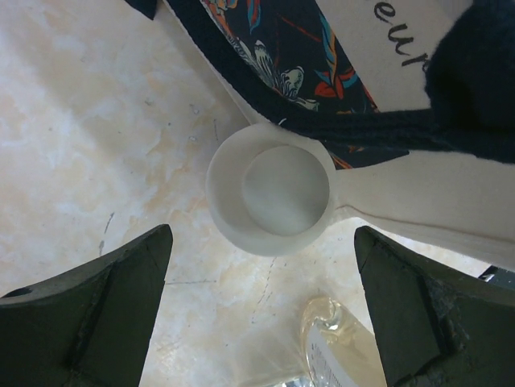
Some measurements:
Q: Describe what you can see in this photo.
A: A round white cup-like object sits on a pale, marbled surface, with a dark gripper finger on each side of the view. At the upper right is a cream fabric item with dark edging, a colourful leafy print and some cursive lettering. A clear, shiny plastic-like item lies near the bottom.
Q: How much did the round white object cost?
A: I can't tell from the photo.
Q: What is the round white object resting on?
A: The round white object is resting on a pale, marble-patterned surface.
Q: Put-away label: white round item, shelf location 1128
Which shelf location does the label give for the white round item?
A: The label gives shelf location 1128.
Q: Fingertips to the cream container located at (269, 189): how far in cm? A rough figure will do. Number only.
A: 3
